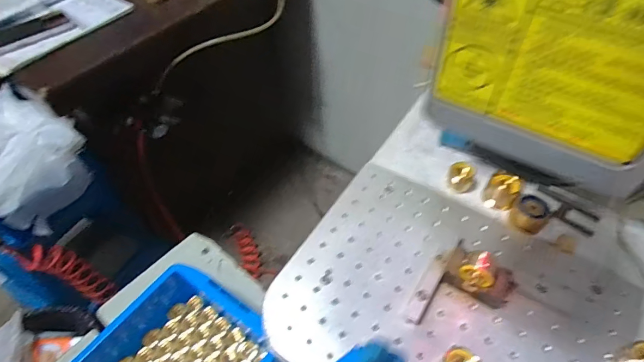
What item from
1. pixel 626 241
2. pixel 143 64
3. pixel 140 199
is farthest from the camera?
pixel 140 199

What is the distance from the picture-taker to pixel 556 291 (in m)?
0.419

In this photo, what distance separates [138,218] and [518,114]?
3.458 ft

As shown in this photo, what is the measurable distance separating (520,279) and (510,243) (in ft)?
0.146

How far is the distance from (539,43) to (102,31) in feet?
2.837

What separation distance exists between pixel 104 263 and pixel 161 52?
57.9cm

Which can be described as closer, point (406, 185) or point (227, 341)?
point (406, 185)

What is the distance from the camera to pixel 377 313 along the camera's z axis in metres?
0.412

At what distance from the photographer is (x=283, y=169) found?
1319mm

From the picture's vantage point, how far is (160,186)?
101.2 cm

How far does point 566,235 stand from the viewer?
0.462 metres

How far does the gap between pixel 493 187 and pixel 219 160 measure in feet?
2.706

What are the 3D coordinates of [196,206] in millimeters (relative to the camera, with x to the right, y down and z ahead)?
(-365, 76, 1135)

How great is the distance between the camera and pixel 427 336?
15.61 inches

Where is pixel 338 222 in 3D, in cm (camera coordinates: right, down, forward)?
(2.0, 5.1, 47.9)

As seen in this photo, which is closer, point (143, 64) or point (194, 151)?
point (143, 64)

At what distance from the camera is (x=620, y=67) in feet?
0.443

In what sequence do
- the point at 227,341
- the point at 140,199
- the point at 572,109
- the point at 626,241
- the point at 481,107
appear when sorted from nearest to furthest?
the point at 572,109
the point at 481,107
the point at 626,241
the point at 227,341
the point at 140,199

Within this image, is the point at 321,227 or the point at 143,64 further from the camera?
the point at 143,64

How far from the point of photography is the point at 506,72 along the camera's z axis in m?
0.161

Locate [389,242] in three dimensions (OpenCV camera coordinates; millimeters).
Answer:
(81, 74, 463)

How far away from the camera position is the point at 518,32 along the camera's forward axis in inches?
5.79

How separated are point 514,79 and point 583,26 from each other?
32 millimetres
